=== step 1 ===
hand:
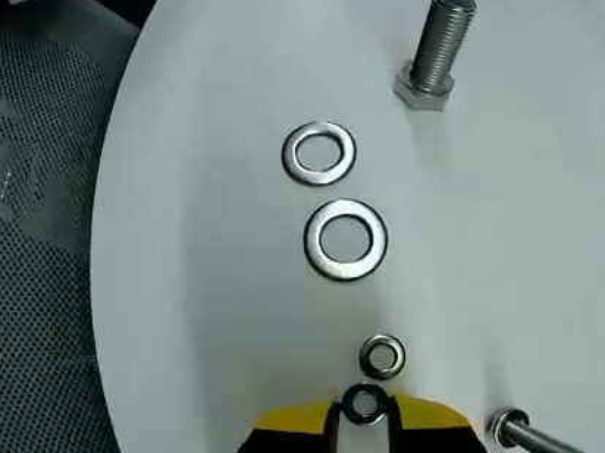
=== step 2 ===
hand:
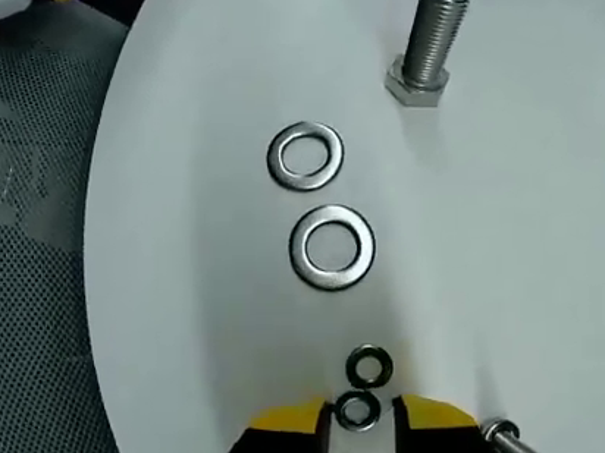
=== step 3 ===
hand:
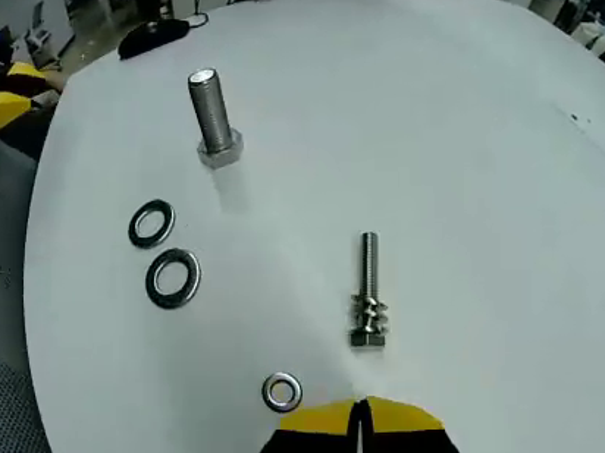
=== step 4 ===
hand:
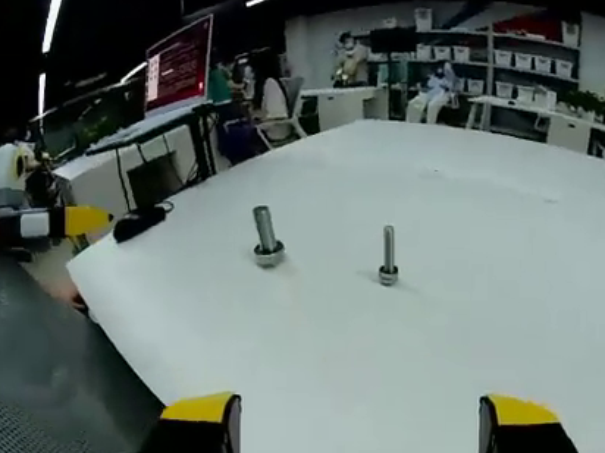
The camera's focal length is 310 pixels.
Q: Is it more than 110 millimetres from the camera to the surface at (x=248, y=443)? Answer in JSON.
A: {"estimate": true}
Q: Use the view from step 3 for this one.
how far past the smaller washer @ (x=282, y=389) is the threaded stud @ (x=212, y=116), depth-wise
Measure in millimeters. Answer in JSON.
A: {"estimate_mm": 50}
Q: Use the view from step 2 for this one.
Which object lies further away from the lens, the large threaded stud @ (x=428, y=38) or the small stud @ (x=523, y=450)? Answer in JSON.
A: {"estimate": "large threaded stud"}
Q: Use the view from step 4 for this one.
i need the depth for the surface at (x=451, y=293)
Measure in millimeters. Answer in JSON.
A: {"estimate_mm": 265}
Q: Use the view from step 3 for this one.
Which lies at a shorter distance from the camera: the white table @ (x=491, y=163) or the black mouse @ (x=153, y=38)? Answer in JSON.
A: {"estimate": "white table"}
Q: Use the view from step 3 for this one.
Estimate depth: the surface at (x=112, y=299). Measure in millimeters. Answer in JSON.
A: {"estimate_mm": 161}
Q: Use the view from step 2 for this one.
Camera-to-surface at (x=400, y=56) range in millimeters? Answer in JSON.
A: {"estimate_mm": 138}
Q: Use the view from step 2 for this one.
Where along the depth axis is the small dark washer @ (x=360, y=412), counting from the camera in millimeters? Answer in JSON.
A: {"estimate_mm": 110}
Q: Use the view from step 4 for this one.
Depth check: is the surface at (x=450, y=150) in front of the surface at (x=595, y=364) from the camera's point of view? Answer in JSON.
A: {"estimate": false}
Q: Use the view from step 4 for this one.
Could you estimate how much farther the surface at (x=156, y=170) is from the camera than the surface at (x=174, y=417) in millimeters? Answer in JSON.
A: {"estimate_mm": 2051}
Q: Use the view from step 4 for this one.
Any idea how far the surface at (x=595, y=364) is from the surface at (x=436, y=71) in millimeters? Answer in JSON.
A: {"estimate_mm": 5754}
